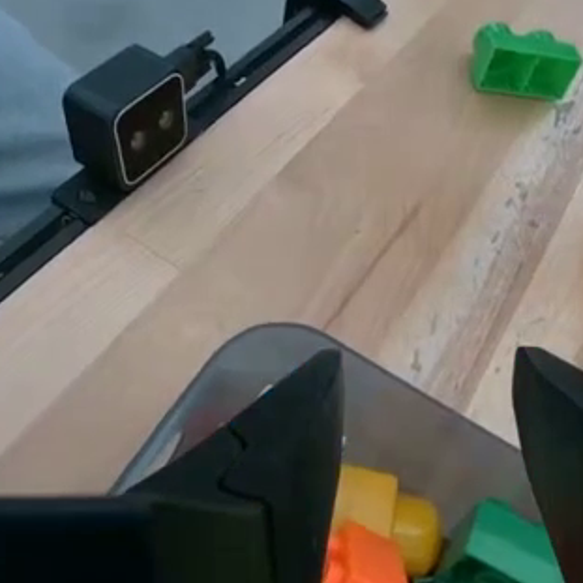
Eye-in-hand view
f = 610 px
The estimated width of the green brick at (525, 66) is 3.9 cm.
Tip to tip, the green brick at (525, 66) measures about 6.8 cm.
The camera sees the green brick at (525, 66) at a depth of 38.4 cm.
